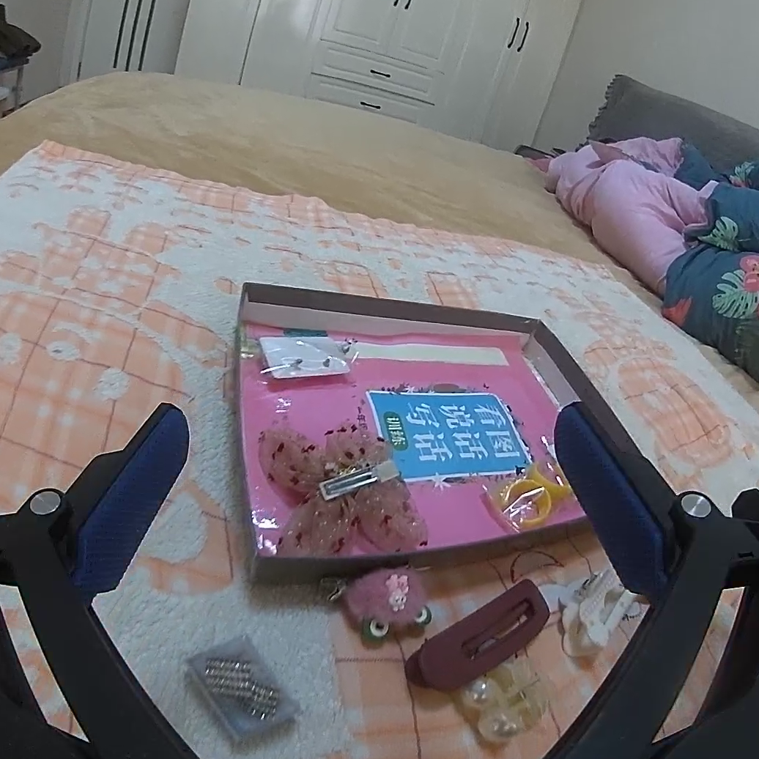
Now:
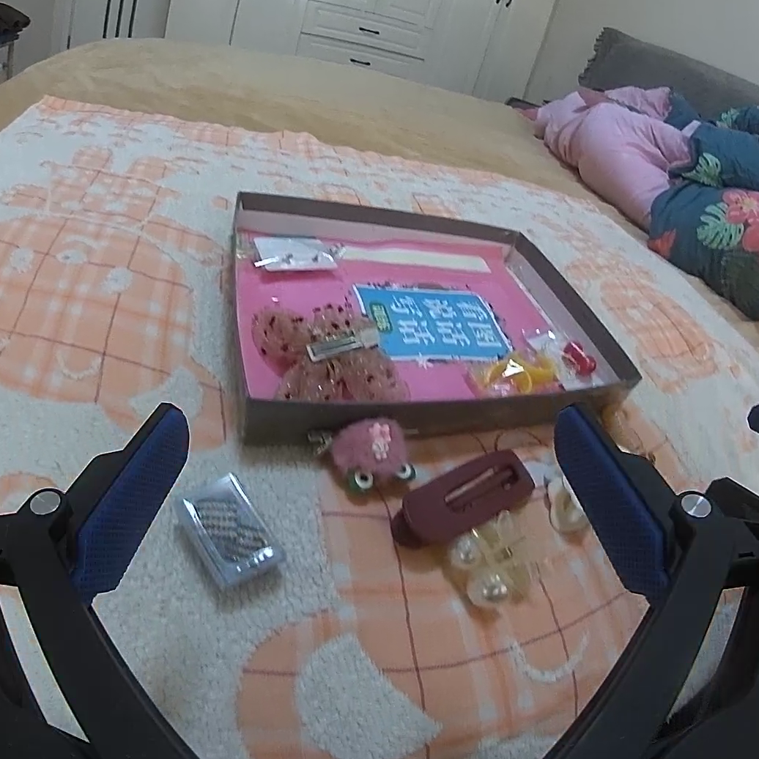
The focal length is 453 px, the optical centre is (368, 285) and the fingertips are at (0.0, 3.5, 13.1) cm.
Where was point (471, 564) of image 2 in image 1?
[483, 704]
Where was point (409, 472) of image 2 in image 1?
[425, 616]
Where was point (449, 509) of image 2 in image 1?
[464, 654]
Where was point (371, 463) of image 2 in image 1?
[387, 614]
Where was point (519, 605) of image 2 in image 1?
[527, 732]
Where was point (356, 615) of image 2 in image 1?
[369, 754]
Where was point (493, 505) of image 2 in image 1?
[508, 647]
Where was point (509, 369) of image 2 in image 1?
[528, 489]
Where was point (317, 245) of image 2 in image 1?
[328, 344]
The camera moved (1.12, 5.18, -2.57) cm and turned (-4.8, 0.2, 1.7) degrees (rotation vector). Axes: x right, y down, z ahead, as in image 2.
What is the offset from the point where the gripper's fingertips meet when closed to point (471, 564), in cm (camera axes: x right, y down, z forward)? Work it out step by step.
Match in image 1: (483, 704)
Lens distortion: too large to triangulate
Depth by eye ≈ 17.6 cm
Right of the camera ≈ 4.7 cm
Down from the camera ≈ 12.9 cm
From the fingertips = (right, down, depth) - fingertips = (4.7, 12.9, 17.6) - (0.0, 3.5, 13.1) = (4.7, 9.4, 4.5) cm
Between the fingers? no
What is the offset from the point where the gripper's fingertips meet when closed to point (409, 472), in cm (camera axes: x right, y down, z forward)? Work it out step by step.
Match in image 1: (425, 616)
Lens distortion: too large to triangulate
Depth by eye ≈ 21.9 cm
Right of the camera ≈ 2.1 cm
Down from the camera ≈ 9.7 cm
From the fingertips = (right, down, depth) - fingertips = (2.1, 9.7, 21.9) - (0.0, 3.5, 13.1) = (2.1, 6.2, 8.8) cm
Between the fingers? no
